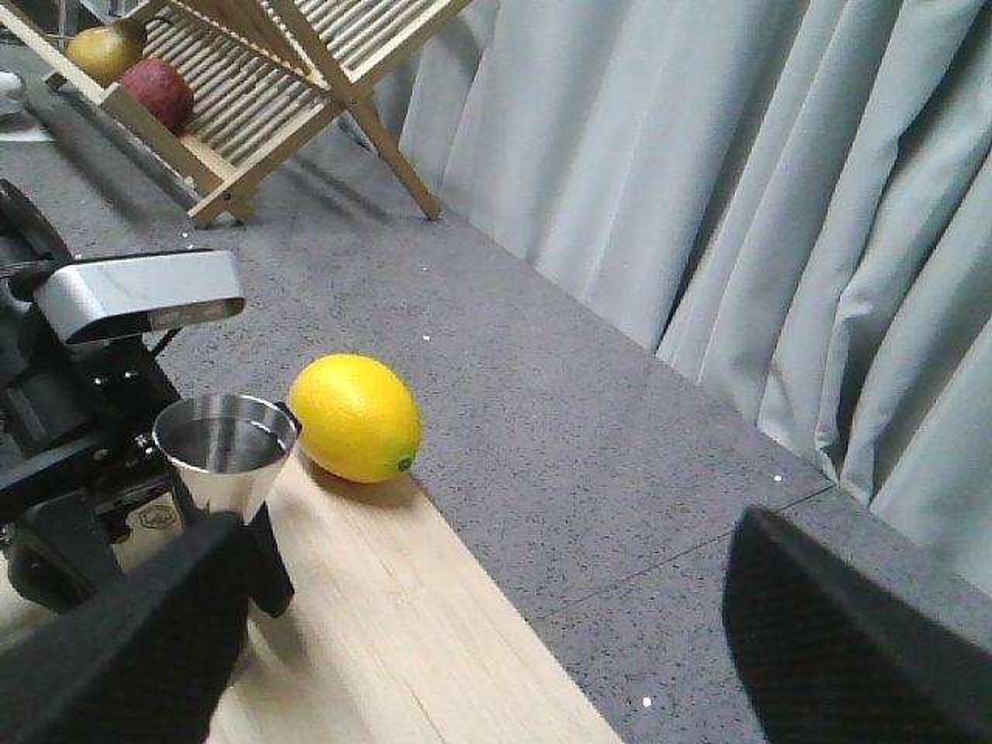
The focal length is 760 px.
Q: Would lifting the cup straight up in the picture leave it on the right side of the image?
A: No.
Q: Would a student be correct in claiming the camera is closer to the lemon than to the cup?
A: No.
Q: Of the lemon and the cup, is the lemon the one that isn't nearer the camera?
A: Yes.
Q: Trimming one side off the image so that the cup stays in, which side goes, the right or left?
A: Right.
